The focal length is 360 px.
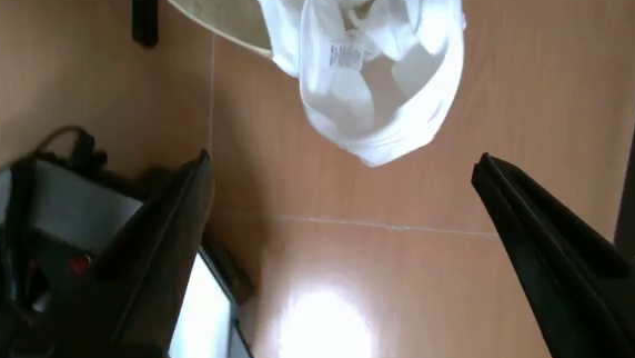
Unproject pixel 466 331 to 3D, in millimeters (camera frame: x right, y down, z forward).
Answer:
(314, 321, 733)

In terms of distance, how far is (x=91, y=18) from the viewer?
28.88 inches

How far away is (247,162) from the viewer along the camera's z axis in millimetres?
737

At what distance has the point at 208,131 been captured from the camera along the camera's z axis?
0.737 meters

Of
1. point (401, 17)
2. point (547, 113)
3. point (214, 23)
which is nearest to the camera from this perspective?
point (401, 17)

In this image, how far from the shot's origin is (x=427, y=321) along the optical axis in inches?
28.96

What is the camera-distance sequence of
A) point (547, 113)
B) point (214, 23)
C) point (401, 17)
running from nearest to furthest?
point (401, 17), point (214, 23), point (547, 113)

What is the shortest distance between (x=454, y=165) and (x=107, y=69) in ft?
2.438

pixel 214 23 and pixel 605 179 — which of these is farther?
pixel 605 179

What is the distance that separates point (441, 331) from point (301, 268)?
1.058ft

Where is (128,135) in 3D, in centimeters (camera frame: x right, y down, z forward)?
(-39.6, -9.1, 74.4)

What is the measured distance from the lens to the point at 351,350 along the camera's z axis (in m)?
0.750

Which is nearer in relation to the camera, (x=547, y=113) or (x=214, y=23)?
(x=214, y=23)

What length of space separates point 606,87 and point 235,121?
741mm

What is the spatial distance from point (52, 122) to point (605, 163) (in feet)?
3.761

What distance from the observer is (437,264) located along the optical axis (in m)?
0.731

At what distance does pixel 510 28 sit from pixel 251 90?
0.524 m

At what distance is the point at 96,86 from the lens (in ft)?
2.434

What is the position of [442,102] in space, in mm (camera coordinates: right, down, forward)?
(113, -68, 319)

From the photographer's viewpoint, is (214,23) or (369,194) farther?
(369,194)

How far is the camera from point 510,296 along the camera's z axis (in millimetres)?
724

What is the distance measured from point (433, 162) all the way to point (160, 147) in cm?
56.4

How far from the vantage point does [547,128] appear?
0.702 metres
